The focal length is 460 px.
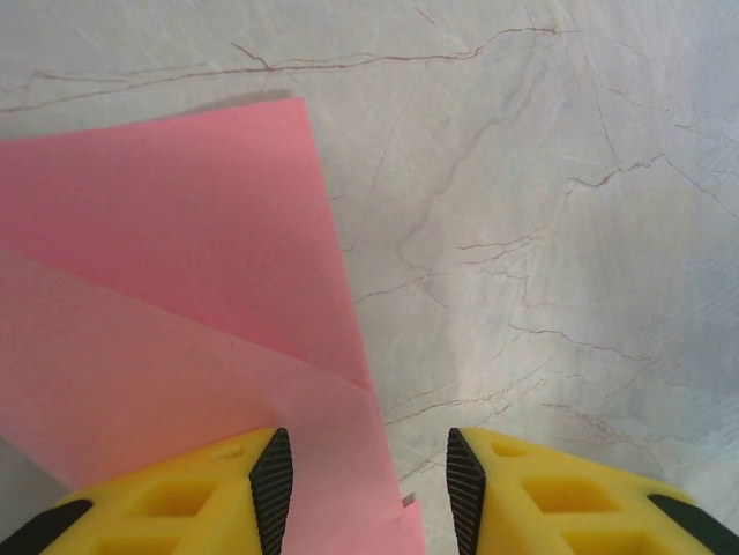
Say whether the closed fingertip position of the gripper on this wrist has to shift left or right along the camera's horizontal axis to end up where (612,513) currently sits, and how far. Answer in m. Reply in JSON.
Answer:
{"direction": "right", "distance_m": 0.032}

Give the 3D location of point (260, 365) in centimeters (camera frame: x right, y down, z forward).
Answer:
(-2.1, 1.7, 9.1)

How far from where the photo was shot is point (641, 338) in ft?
0.605

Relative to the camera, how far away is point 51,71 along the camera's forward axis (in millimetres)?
68

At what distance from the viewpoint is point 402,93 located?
10.6cm

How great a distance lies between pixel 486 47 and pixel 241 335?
0.098 metres

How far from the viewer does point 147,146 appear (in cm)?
7.6

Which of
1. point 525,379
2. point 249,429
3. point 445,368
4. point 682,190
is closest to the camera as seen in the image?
point 249,429

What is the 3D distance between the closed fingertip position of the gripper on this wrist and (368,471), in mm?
20

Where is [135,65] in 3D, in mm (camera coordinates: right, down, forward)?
(-38, -35, 74)

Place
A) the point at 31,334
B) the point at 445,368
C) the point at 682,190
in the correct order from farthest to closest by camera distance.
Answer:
the point at 682,190 → the point at 445,368 → the point at 31,334

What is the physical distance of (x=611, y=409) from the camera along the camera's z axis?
0.175m

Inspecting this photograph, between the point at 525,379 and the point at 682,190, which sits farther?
the point at 682,190

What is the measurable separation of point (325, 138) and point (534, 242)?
7.6 cm

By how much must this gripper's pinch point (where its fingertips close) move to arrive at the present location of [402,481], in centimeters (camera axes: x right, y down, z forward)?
(0.9, 1.7, 2.3)

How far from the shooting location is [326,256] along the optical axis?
98 millimetres

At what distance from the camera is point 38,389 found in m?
0.070

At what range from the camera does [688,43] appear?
0.615 feet

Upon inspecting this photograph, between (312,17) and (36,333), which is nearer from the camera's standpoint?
(36,333)

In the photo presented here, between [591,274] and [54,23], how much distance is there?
16.0 centimetres

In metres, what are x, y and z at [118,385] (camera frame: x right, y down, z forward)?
(-0.042, 0.018, 0.077)

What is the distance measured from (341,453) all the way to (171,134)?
2.97 inches

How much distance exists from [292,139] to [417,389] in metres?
0.067

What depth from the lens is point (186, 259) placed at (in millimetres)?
81

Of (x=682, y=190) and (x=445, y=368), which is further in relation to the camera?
(x=682, y=190)

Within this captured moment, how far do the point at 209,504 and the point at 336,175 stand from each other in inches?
2.60

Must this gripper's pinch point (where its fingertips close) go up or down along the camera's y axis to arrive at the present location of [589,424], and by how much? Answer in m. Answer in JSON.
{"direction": "down", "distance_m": 0.019}
